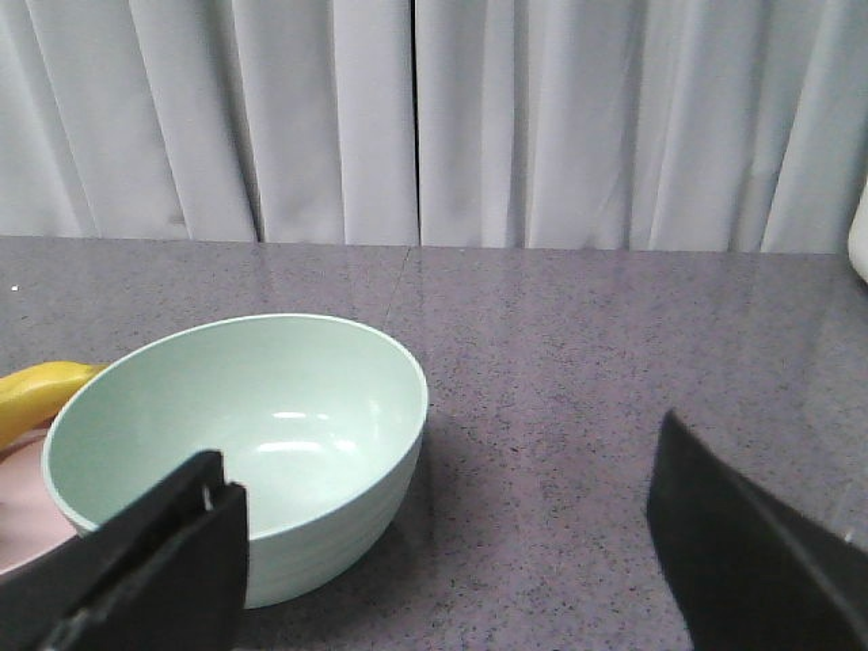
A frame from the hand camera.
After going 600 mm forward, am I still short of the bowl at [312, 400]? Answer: no
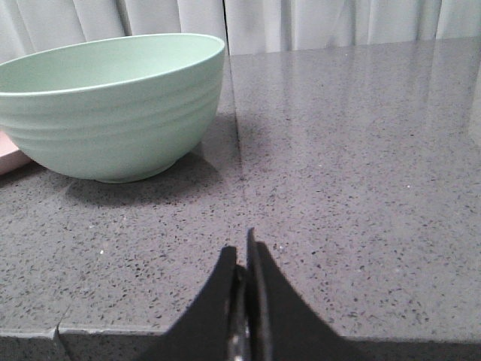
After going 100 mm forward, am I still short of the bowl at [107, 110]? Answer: yes
